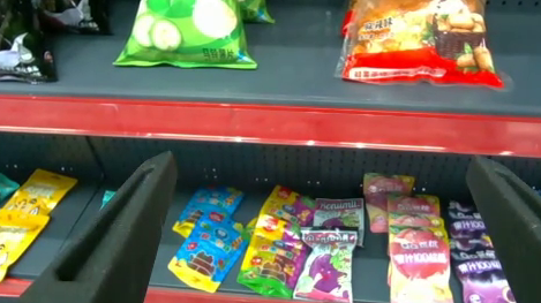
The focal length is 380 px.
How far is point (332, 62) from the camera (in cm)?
46.0
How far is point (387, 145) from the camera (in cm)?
39.3
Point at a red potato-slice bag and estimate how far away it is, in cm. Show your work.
Pixel: (415, 25)
Edge pixels: (346, 28), (486, 28)
Apparent span = 486 − 346 = 140 px
True span ≈ 15.1 cm
Distance from the camera = focal length × true span / apparent span = 380 × 15.1 / 140 = 41.0 cm
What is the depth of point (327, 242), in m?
0.728
